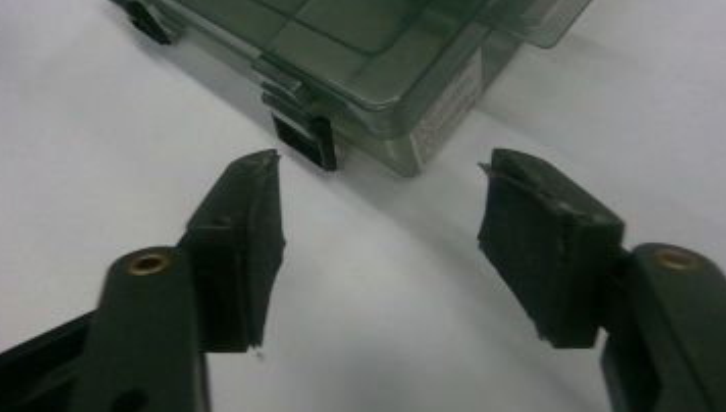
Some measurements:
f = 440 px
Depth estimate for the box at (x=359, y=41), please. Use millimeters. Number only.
121
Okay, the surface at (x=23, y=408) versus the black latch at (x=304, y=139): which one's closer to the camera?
surface at (x=23, y=408)
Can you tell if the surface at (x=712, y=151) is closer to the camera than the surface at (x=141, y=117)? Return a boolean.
true
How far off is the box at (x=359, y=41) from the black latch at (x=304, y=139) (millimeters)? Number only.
43
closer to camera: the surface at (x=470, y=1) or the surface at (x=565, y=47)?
surface at (x=470, y=1)
